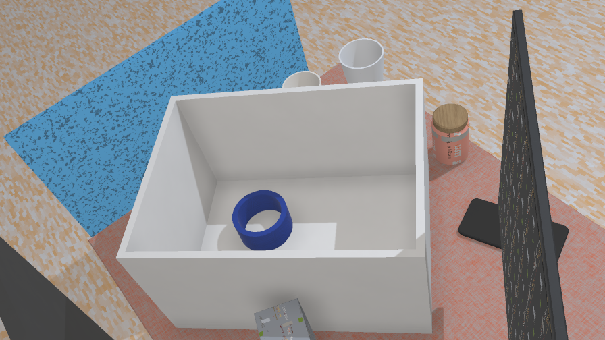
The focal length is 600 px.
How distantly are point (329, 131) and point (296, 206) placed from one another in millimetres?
156

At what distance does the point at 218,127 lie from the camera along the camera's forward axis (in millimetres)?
1007

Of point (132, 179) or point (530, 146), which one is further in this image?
point (132, 179)

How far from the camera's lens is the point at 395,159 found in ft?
3.356

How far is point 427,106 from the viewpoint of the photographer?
6.715 ft

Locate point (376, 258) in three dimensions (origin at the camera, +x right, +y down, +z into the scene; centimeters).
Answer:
(8.8, 10.6, 71.8)

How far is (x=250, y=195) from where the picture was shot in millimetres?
1033

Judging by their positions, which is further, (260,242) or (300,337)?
(260,242)

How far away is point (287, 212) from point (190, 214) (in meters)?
0.163

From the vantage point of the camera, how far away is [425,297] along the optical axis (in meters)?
0.783

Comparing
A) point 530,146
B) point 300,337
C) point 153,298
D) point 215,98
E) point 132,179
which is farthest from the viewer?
point 132,179

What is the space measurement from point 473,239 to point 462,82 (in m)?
1.240

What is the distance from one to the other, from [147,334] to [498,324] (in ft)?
3.788

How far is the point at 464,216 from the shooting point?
0.970 metres

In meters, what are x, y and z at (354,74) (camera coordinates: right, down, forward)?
(0.096, -0.174, 1.100)

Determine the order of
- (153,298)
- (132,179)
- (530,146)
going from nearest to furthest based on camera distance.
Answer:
(530,146)
(153,298)
(132,179)

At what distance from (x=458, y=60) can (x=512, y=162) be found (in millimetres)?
1637

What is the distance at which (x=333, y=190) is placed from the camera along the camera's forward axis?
1063 millimetres

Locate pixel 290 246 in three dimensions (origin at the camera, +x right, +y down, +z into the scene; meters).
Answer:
(-0.020, 0.128, 1.009)

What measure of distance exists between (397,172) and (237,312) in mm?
370

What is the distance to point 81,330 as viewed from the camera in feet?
3.549

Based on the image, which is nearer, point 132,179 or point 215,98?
point 215,98

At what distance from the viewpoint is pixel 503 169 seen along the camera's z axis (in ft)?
2.314
